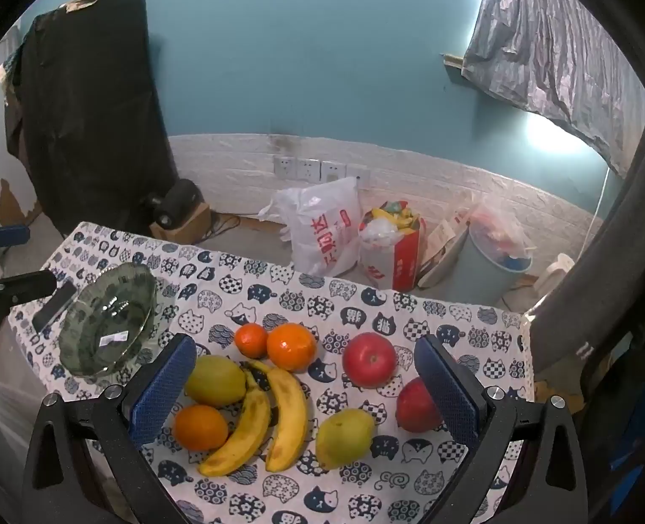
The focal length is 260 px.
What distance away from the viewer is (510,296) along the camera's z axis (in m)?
0.84

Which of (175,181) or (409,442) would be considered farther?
(175,181)

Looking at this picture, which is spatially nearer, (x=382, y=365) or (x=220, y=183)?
(x=382, y=365)

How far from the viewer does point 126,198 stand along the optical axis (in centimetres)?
76.6

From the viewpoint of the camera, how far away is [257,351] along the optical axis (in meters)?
0.32

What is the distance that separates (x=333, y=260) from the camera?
0.86 meters

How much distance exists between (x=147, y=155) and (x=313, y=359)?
1.00 m

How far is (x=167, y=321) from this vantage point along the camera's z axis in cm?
34.9

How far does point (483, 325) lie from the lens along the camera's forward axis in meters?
0.35

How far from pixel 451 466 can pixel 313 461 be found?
0.601 ft

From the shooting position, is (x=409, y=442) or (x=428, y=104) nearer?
(x=409, y=442)

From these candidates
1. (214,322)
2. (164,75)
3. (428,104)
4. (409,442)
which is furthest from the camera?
(164,75)

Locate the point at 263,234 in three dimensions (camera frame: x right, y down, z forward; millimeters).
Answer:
(-244, -116, 1062)

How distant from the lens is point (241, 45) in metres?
0.57

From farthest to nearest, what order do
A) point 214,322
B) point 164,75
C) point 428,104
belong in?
point 164,75 > point 428,104 > point 214,322

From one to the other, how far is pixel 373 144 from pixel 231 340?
0.68 meters

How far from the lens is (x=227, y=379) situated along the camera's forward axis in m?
0.27

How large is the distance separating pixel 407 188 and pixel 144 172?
98.6 centimetres

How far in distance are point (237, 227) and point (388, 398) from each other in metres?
0.97

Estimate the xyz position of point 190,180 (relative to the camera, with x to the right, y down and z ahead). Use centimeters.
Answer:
(-57.4, -36.1, 100.4)

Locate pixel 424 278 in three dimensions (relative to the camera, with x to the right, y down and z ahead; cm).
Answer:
(34.5, 5.6, 83.6)

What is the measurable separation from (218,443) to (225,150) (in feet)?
3.06

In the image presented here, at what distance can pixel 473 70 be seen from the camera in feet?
1.36
